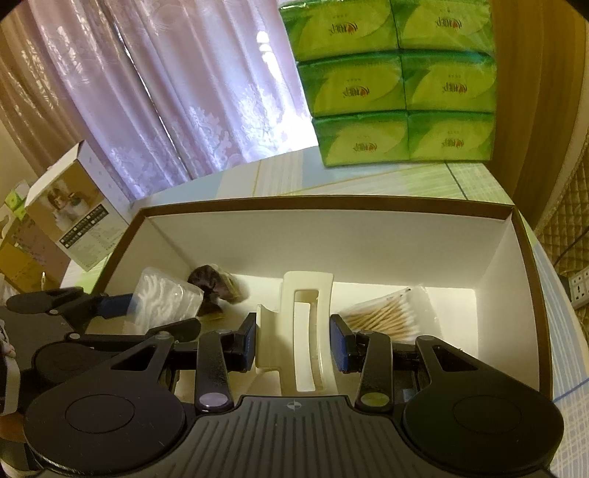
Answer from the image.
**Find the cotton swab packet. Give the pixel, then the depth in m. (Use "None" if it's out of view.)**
[387, 313], 0.234 metres

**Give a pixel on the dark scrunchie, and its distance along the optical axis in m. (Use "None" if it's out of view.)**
[215, 285], 0.283 metres

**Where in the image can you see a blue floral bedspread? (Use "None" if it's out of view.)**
None

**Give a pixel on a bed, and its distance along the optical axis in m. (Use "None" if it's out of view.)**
None

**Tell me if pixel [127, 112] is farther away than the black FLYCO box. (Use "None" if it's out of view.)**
None

